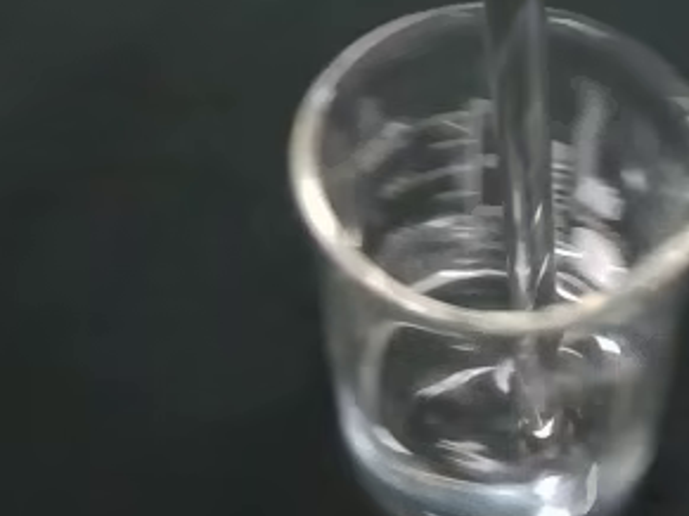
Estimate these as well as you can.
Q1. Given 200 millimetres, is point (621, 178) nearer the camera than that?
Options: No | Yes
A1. No

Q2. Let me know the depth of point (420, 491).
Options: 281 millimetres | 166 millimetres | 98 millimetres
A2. 281 millimetres

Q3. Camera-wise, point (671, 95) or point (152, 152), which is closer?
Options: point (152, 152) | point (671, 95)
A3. point (671, 95)

